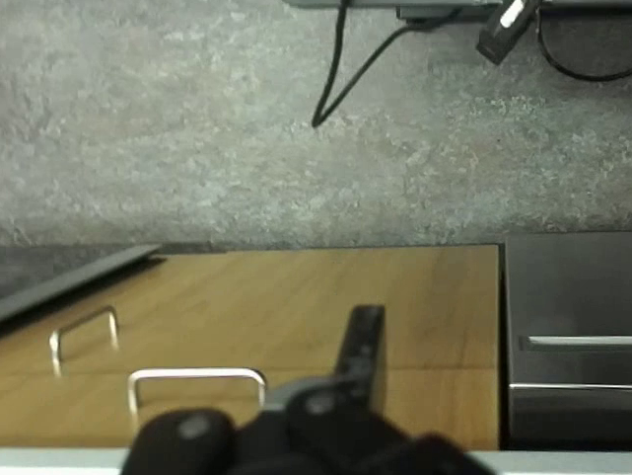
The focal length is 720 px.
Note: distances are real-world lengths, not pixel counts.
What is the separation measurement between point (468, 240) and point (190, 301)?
530 mm

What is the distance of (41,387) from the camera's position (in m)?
0.685

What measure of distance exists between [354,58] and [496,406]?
0.852 m

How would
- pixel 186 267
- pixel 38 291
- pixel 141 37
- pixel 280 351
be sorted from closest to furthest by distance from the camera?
pixel 280 351
pixel 38 291
pixel 186 267
pixel 141 37

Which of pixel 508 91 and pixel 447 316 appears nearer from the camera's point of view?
pixel 447 316

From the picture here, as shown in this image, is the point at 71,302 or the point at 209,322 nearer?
the point at 209,322

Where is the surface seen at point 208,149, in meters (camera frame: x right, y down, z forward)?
(-0.191, -0.160, 1.372)

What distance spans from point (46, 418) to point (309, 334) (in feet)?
0.856

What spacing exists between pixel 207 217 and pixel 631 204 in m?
0.766

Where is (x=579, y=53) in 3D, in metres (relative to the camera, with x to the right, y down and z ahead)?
(0.431, -0.303, 1.140)

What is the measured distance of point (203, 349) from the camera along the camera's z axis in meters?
0.753

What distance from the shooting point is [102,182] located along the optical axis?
1443 mm

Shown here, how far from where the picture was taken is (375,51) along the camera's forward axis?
4.080 ft

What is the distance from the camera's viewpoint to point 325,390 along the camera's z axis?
0.391 feet

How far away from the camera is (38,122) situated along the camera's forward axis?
1.460 metres

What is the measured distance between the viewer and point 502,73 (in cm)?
119.6

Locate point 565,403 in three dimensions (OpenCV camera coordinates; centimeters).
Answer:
(16.4, 11.0, 45.8)

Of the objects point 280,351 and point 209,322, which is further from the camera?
point 209,322

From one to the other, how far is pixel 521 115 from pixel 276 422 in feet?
3.806

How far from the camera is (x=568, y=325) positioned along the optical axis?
23.50 inches

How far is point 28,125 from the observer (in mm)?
1468

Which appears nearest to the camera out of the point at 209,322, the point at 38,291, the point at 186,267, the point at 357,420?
the point at 357,420

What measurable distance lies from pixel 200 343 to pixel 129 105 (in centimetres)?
74.9
